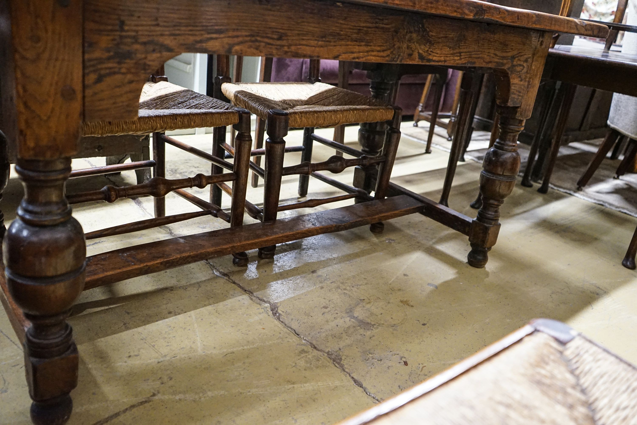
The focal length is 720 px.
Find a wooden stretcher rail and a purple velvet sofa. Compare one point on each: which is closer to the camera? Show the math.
Wooden stretcher rail: pixel (237, 239), depth: about 207.7 cm
Purple velvet sofa: pixel (362, 83), depth: about 430.2 cm
Depths: 207.7 < 430.2
Closer: wooden stretcher rail
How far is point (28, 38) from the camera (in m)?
1.37
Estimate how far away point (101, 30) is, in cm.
143.7
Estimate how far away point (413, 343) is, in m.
1.98
